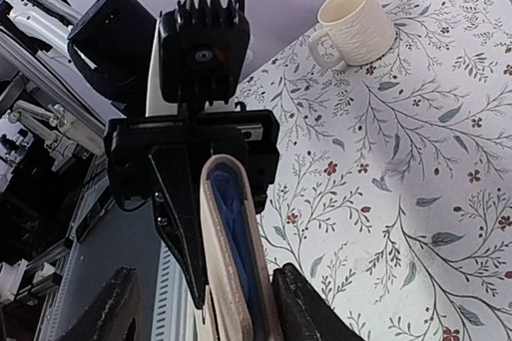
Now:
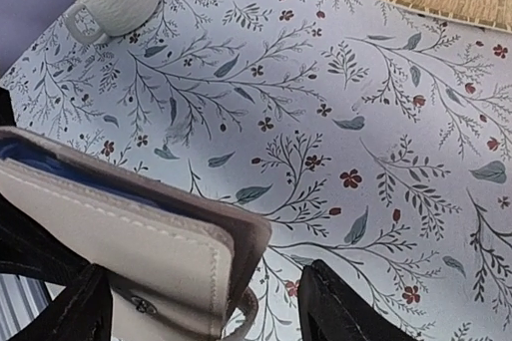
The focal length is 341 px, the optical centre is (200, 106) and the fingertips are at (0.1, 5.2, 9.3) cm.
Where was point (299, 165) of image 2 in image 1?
[493, 222]
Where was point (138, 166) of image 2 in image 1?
[354, 190]
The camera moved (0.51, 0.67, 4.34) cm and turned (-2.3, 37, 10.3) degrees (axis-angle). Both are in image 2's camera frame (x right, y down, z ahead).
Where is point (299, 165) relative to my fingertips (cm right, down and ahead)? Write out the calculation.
Same point in image 1: (493, 222)
Lens distortion: too large to triangulate
Depth by eye ≈ 27.4 cm
Right of the camera ≈ 8.3 cm
Down from the camera ≈ 4.9 cm
From the fingertips = (right, down, depth) - fingertips = (8.3, 4.9, 27.4) - (0.1, 5.2, 9.3) = (8.2, -0.3, 18.1) cm
Between the fingers? no
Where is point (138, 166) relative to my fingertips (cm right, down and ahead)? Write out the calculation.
Same point in image 1: (354, 190)
Lens distortion: too large to triangulate
Depth by eye ≈ 34.2 cm
Right of the camera ≈ -6.4 cm
Down from the camera ≈ 6.1 cm
From the fingertips = (right, down, depth) - fingertips = (-6.4, 6.1, 34.2) - (0.1, 5.2, 9.3) = (-6.5, 0.9, 24.9) cm
Between the fingers? no
